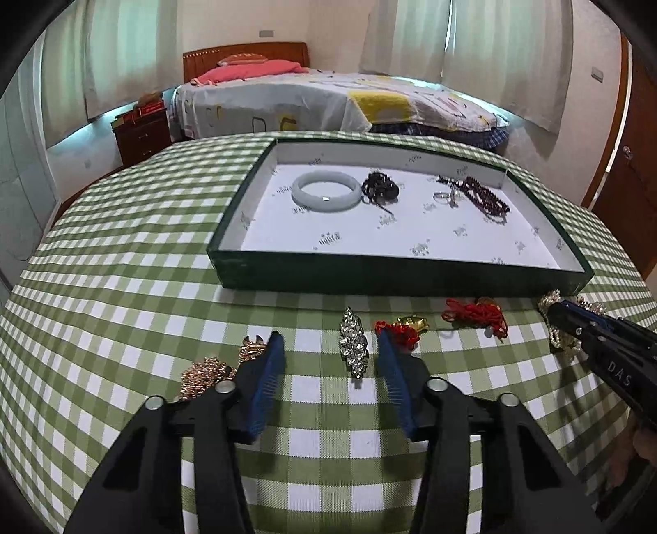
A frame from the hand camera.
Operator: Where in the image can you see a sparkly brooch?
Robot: (x=354, y=347)
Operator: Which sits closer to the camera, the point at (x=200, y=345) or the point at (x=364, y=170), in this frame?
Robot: point at (x=200, y=345)
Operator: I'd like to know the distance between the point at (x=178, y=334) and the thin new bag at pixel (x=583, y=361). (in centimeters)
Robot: no thin new bag visible
